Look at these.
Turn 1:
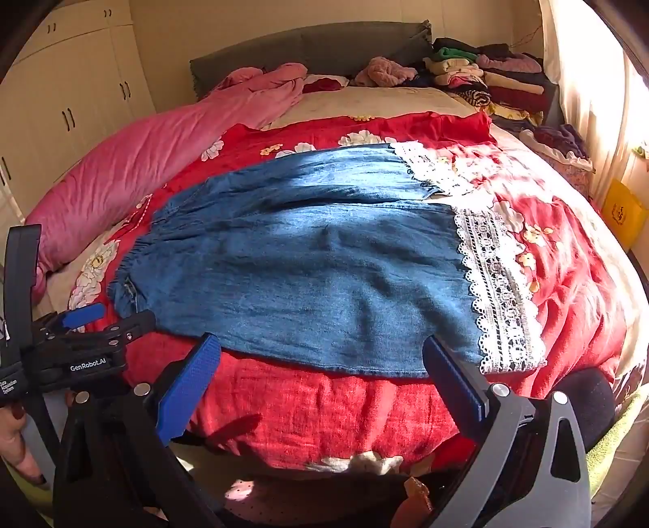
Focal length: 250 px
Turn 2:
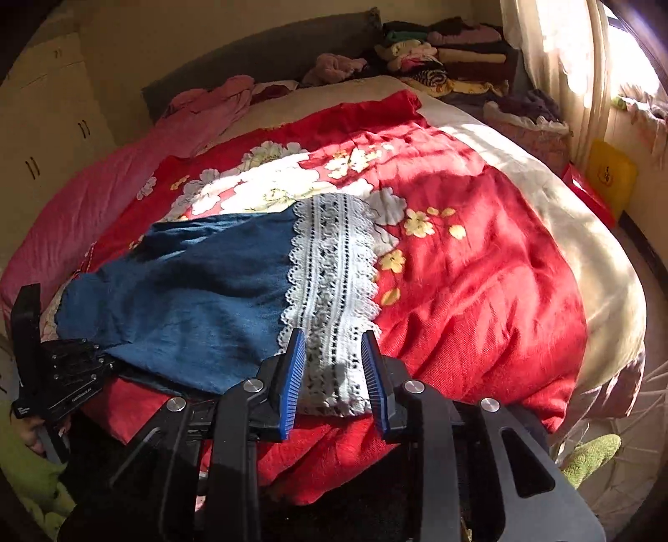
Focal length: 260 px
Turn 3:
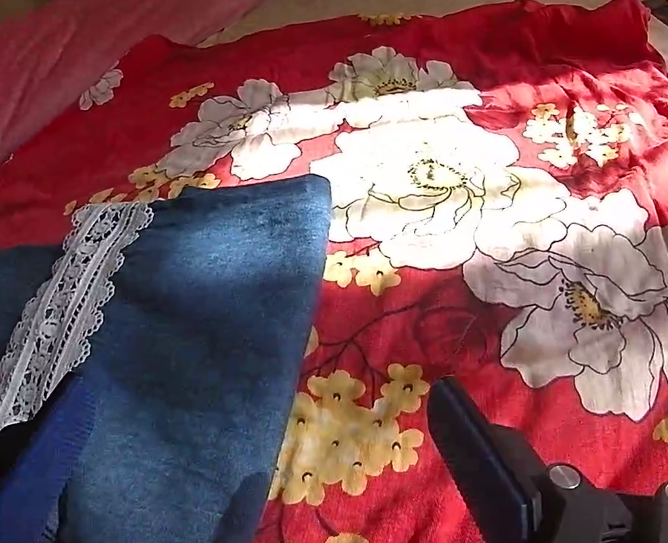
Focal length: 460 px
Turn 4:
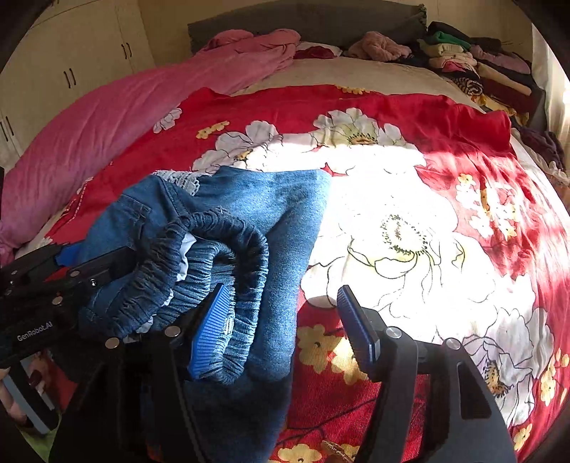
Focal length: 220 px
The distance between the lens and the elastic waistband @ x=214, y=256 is 11cm.
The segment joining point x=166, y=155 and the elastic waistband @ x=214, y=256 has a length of 24cm.
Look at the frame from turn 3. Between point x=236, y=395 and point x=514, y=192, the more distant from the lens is point x=514, y=192.
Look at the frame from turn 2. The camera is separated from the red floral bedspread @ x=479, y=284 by 17cm.
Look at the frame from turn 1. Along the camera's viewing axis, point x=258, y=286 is 24cm out.
